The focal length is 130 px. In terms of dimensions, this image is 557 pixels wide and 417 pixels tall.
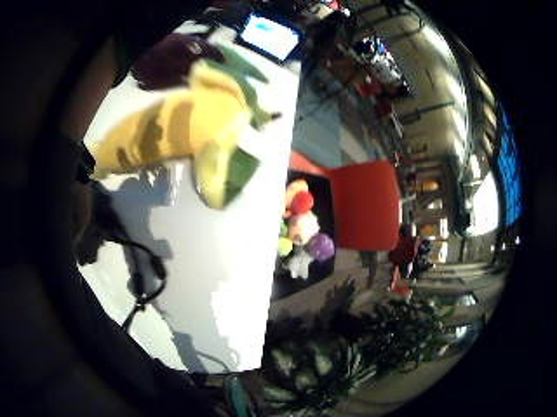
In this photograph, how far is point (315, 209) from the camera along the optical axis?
0.478m
